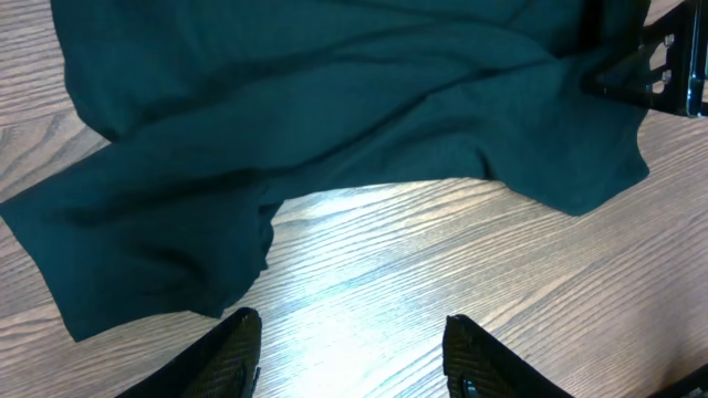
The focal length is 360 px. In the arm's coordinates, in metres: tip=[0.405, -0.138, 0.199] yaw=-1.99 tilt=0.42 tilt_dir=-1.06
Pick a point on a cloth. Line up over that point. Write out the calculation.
Cloth: at (263, 101)
Spot straight below the gripper: (287, 210)
Offset right in the image ~ -0.018 m
Offset up in the image ~ 0.084 m
Image right, in the arm's axes = (cos(yaw), sin(yaw)) = (cos(-1.99), sin(-1.99)) = (-0.407, -0.913)
Image up, in the arm's axes = (-sin(yaw), cos(yaw)) = (0.913, -0.407)
Move = offset right * image right + offset up * image up = -0.018 * (-0.407, -0.913) + 0.084 * (0.913, -0.407) = (0.084, -0.018) m
Goal = tip + move = (0.405, -0.138) + (0.084, -0.018) = (0.489, -0.156) m
Distance to move = sqrt(0.084**2 + (-0.018)**2) = 0.086 m
Lined up before the move (within 0.02 m)? 0.086 >= 0.02, so no
